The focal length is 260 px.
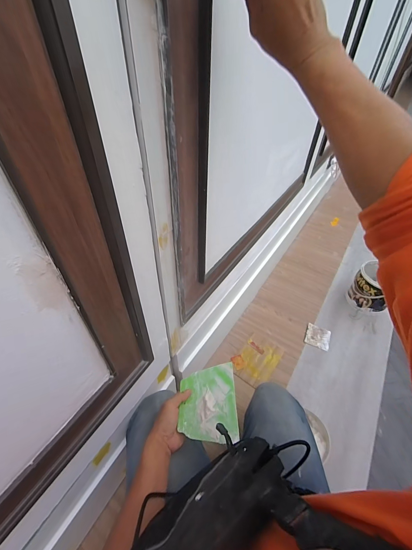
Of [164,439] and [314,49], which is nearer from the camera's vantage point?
[314,49]

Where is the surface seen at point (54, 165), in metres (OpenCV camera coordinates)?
(-0.149, -0.107, 0.252)

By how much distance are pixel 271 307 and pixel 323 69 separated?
41.21 inches

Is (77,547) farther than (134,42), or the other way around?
(77,547)

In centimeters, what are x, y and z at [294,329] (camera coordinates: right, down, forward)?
(39.9, 24.4, 115.2)

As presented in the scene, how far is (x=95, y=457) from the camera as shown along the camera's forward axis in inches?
22.63

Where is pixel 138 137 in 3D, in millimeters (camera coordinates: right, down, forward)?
(-85, -173, 322)

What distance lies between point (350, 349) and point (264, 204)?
2.357 ft

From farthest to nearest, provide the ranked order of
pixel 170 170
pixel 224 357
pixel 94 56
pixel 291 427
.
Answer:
1. pixel 224 357
2. pixel 291 427
3. pixel 170 170
4. pixel 94 56

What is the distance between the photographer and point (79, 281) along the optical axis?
337mm

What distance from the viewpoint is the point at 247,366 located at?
1.014 m

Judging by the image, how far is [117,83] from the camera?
0.269 metres

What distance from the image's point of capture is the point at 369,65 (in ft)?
5.318

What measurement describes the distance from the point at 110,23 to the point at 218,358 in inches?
39.41

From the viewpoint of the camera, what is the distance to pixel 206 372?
626mm

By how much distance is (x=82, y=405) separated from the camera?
444 millimetres

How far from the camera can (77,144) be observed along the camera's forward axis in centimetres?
26.1

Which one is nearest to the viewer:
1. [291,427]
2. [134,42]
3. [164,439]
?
[134,42]

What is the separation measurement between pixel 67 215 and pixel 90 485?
25.37 inches

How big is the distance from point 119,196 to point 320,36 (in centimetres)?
29.1

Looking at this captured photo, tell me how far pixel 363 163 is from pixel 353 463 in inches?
36.56

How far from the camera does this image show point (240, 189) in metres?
0.699

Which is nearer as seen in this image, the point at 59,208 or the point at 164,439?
the point at 59,208
